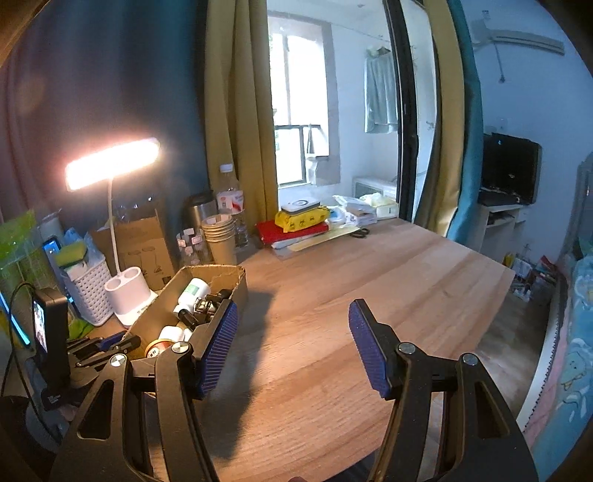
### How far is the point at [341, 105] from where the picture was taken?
Depth: 2107 millimetres.

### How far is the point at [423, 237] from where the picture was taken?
Depth: 561 millimetres.

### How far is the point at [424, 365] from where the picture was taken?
Depth: 63 millimetres.

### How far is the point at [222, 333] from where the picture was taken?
Depth: 90 millimetres.

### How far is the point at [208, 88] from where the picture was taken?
Depth: 414 millimetres.

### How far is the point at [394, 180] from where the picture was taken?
Depth: 2326 millimetres.

